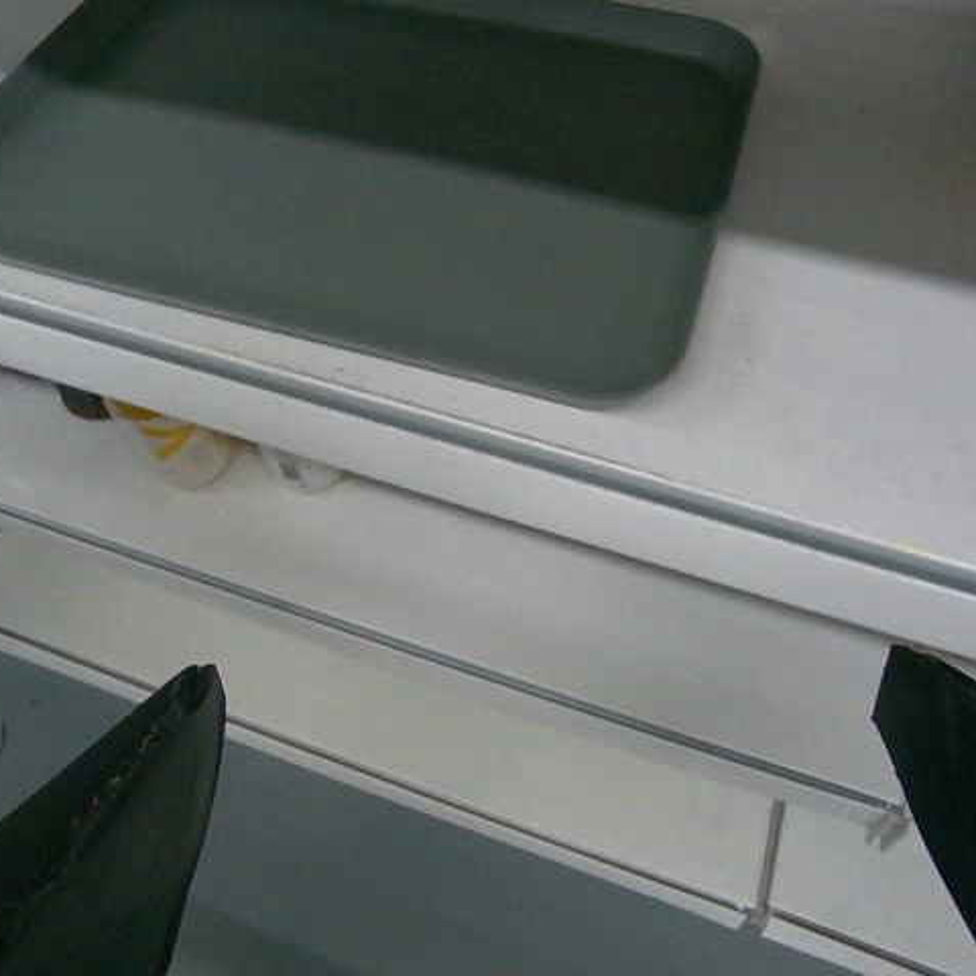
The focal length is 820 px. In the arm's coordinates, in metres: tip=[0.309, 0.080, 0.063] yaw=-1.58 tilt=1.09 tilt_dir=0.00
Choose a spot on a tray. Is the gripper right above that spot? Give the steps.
Tray: at (358, 184)
Where the gripper would land: (518, 877)
Gap right in the picture ≈ -0.071 m
Gap up in the picture ≈ 0.297 m
Picture right, in the arm's axes = (cos(yaw), sin(yaw)) = (cos(-1.58), sin(-1.58)) = (-0.009, -1.000)
Picture up, in the arm's axes = (-sin(yaw), cos(yaw)) = (1.000, -0.009)
Move = gap right · picture right + gap up · picture up = -0.071 · (-0.009, -1.000) + 0.297 · (1.000, -0.009) = (0.298, 0.068) m
Target = tip + move = (0.309, 0.080) + (0.298, 0.068) = (0.607, 0.148) m
Length of the move = √(0.298² + 0.068²) = 0.306 m
Lined up (within 0.02 m)? 0.306 ≥ 0.02, so no
